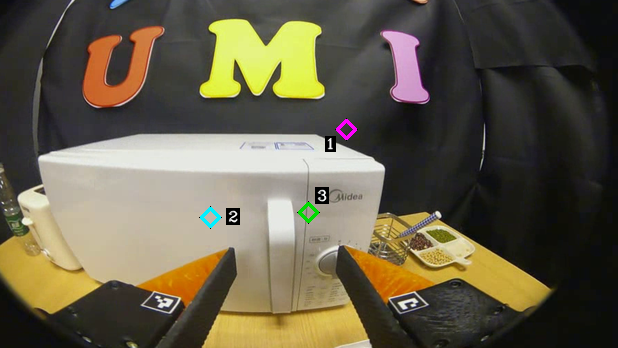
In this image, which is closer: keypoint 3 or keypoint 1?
keypoint 3

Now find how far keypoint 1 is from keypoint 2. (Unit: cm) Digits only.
49.8

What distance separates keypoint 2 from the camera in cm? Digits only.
16.7

